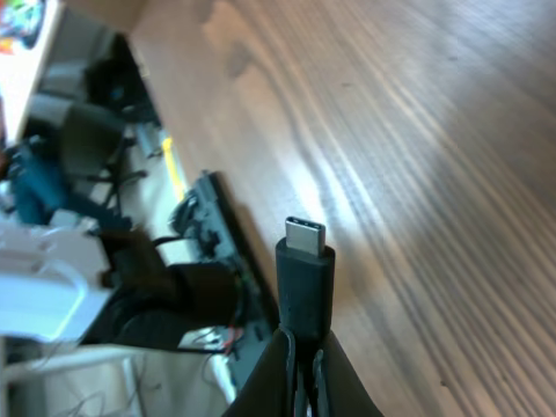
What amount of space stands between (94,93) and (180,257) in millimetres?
2219

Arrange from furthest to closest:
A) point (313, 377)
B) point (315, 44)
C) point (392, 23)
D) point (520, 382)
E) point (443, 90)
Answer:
point (315, 44) → point (392, 23) → point (443, 90) → point (520, 382) → point (313, 377)

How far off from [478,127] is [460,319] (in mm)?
128

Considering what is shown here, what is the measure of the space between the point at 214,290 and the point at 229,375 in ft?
0.28

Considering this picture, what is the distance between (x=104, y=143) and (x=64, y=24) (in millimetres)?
824

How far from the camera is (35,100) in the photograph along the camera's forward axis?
2.23 meters

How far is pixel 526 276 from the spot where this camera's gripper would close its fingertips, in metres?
0.19

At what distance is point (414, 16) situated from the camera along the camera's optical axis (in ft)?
0.92

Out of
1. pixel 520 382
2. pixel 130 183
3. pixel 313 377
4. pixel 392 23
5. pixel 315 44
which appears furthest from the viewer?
pixel 130 183

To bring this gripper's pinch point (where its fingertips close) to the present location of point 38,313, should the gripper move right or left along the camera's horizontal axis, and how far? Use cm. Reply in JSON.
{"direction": "left", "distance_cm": 15.3}

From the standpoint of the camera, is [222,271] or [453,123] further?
[222,271]

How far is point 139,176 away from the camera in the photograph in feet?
8.42

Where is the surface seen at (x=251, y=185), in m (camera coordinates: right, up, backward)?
(-0.027, 0.024, -0.407)

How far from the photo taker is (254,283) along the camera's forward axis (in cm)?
36.5

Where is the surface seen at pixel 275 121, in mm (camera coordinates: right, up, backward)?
(-2, 90, -387)

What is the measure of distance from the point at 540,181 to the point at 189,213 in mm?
350

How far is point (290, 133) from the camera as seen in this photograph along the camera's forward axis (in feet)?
1.22

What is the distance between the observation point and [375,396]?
28.3 centimetres

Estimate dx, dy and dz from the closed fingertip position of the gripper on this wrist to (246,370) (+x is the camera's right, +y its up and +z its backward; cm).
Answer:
(-3.5, -11.3, -25.0)

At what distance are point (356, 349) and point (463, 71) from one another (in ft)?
0.74

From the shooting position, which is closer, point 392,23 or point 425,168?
point 425,168

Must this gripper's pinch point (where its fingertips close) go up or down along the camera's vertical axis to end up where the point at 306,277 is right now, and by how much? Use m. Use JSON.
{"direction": "up", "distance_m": 0.019}

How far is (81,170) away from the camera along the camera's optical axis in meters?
2.72

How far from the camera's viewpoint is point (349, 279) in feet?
1.01

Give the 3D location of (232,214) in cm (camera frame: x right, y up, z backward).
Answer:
(-4.9, -0.7, -42.0)

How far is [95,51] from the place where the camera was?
86.71 inches

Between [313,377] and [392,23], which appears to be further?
[392,23]
